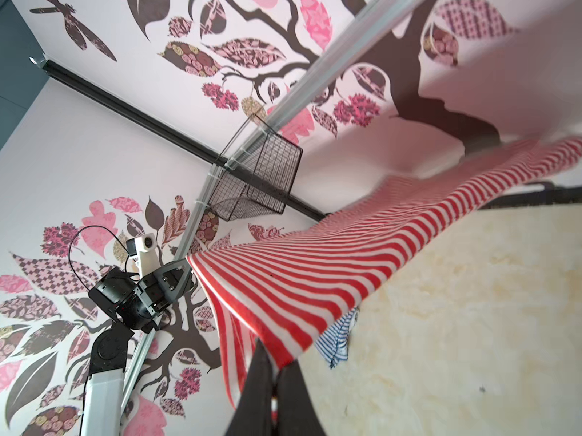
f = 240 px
Q: The point at (316,60) or the cloth located at (331,264), farther from camera?
A: the point at (316,60)
Q: At what distance from the camera does the point at (447,266) appear?
A: 52.0cm
Q: Looking at this photo, what's the depth of the point at (76,331)?
A: 61.5cm
Q: Quick one: the point at (366,386) nearer the lens than the point at (188,188)? Answer yes or no.
A: yes
Q: What's the depth to the point at (204,198)?
A: 76.6cm
Q: i need the depth for the point at (535,424)
A: 35.6cm
